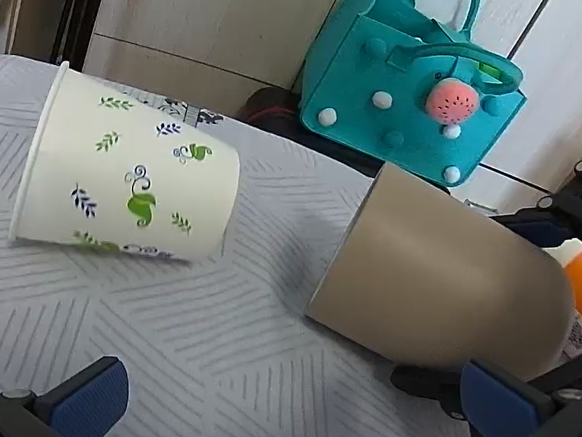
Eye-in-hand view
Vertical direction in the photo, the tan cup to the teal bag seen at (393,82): up.
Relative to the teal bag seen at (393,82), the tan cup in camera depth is closer.
